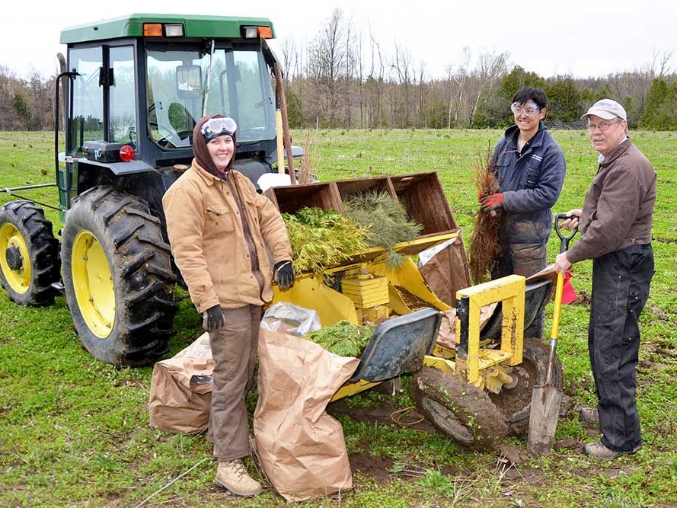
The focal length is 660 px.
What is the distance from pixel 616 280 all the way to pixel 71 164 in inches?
190

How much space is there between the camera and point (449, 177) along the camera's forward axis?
47.5ft

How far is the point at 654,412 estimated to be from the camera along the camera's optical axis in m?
4.34

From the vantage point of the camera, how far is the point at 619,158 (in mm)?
3627

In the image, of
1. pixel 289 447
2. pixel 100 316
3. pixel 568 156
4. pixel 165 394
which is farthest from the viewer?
pixel 568 156

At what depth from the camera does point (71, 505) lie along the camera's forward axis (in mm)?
3345

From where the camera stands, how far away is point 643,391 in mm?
4682

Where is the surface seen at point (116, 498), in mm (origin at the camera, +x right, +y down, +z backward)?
(-1171, 1287, -3440)

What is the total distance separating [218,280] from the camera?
3.51 m

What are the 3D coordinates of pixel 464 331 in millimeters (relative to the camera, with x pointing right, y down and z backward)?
(713, 441, -3735)

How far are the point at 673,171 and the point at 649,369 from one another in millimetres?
11824

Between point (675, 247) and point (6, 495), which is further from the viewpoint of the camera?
point (675, 247)

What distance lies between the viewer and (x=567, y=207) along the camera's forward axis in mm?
11115

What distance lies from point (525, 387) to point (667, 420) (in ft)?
3.04

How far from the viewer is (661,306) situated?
21.0 ft

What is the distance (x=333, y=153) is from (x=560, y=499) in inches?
663

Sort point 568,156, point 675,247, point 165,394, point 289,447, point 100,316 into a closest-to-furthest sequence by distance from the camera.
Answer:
point 289,447 < point 165,394 < point 100,316 < point 675,247 < point 568,156

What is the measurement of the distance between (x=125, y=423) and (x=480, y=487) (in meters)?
2.26

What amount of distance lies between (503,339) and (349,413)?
3.82ft

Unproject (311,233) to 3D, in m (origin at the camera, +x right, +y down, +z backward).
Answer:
(-0.18, -0.13, -4.24)

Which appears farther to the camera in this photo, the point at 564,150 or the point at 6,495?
the point at 564,150

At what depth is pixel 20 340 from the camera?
18.5ft

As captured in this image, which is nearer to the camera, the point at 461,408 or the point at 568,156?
the point at 461,408
